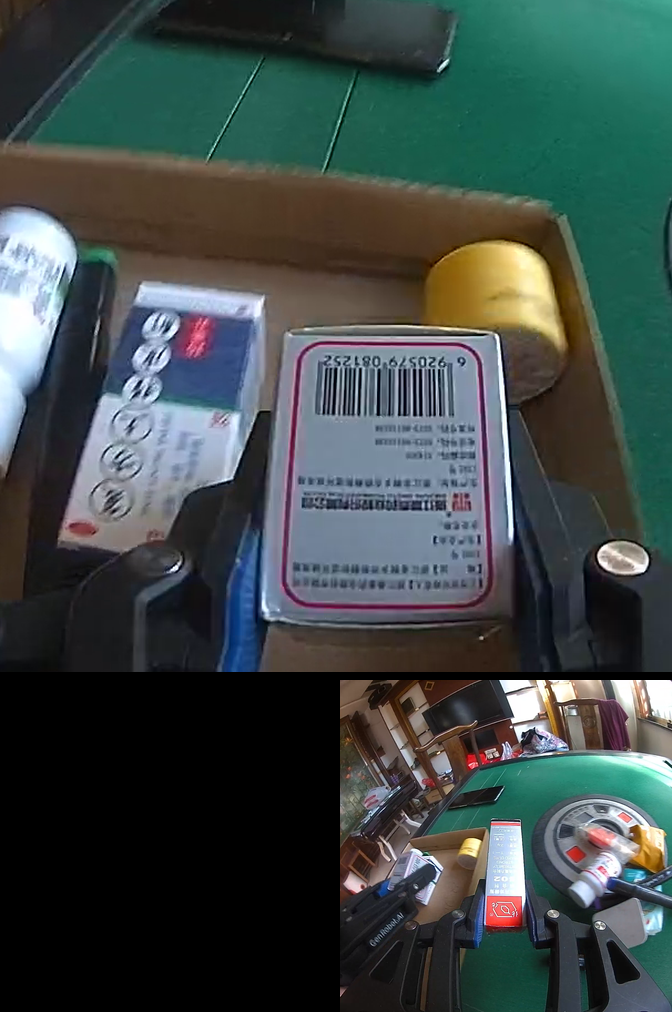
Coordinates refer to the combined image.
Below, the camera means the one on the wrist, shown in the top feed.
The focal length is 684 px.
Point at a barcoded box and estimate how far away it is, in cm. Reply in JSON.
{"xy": [390, 476], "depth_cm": 8.5}
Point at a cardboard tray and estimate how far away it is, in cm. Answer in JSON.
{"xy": [285, 195], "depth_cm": 20.6}
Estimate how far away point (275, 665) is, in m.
0.137
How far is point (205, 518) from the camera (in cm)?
8.2
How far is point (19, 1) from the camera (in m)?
0.702
